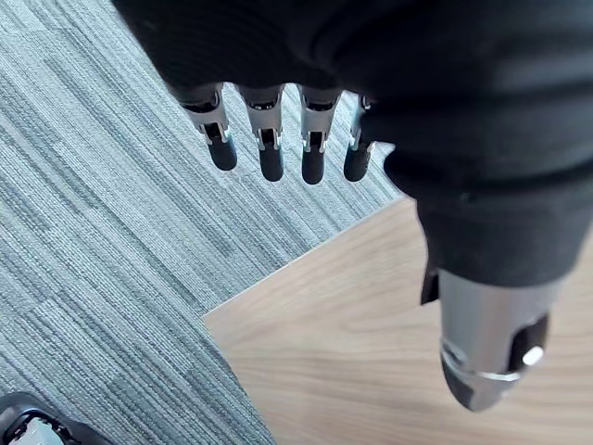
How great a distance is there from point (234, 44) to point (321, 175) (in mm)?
129

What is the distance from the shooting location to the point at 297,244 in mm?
720

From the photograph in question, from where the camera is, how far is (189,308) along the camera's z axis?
510mm

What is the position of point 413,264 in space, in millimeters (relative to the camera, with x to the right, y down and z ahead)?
(68, 21, 173)

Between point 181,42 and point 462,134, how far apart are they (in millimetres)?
61

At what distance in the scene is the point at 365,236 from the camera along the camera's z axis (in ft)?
0.635

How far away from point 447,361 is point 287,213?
0.676m

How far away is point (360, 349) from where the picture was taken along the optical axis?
9.02 inches

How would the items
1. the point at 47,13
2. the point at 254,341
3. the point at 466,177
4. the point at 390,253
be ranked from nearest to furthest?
the point at 466,177
the point at 390,253
the point at 254,341
the point at 47,13

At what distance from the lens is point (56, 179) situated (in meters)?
0.474

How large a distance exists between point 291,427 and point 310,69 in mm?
439

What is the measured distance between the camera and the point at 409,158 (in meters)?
0.054

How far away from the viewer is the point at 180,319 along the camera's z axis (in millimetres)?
495

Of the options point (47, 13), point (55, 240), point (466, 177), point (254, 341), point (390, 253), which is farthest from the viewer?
point (47, 13)

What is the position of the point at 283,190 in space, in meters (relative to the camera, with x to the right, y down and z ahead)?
(-0.057, -0.109, 0.764)

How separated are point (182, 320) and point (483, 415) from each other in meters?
0.460

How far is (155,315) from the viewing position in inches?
18.76

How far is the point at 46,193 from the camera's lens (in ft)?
1.507

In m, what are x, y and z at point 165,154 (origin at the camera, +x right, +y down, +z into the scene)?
(-0.299, -0.164, 0.606)

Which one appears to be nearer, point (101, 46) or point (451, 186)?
point (451, 186)

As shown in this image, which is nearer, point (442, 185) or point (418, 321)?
point (442, 185)

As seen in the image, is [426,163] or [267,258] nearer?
[426,163]

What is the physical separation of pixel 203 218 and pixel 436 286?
0.585m
